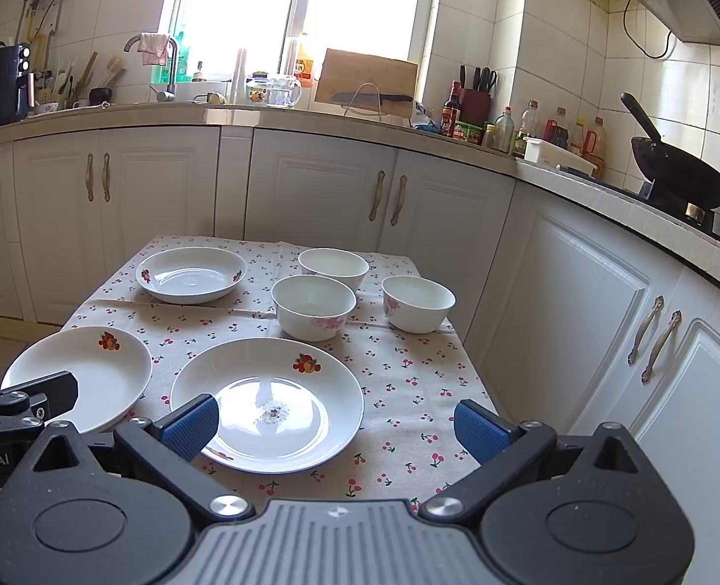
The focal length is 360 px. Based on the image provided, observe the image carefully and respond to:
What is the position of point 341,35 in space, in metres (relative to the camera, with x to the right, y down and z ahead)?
(-0.058, -1.058, 1.235)

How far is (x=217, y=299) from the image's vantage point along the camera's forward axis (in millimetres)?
514

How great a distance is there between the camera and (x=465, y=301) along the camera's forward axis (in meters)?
1.17

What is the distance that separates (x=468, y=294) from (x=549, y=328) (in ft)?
1.20

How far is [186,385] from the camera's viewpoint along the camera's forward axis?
1.028 ft

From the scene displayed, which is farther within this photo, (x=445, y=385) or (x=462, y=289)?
(x=462, y=289)

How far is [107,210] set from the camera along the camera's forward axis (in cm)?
86.2

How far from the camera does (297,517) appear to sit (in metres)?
0.05

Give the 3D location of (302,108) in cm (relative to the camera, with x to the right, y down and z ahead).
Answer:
(-19.6, -65.7, 117.4)

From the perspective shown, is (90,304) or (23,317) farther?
(23,317)

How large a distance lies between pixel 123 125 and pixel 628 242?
119.4cm

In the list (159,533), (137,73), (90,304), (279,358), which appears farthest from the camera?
(137,73)

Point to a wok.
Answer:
(679, 173)

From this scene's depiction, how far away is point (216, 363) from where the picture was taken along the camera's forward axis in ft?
1.17

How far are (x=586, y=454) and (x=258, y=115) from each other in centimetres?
90.8

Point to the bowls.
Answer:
(312,307)

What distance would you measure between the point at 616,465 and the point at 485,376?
1092mm

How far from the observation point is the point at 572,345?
2.373ft

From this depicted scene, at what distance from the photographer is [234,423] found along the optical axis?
30.9cm
